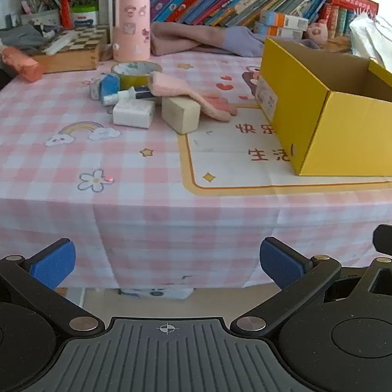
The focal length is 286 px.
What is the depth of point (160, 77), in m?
0.380
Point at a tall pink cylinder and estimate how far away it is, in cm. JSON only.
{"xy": [131, 26], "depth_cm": 54.5}
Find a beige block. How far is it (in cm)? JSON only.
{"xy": [180, 113], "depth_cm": 36.9}
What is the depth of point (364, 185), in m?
0.320
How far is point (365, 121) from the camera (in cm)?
27.2
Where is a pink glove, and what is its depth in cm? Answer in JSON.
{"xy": [190, 95], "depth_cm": 37.8}
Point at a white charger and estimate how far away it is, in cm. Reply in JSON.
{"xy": [133, 113], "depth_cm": 38.2}
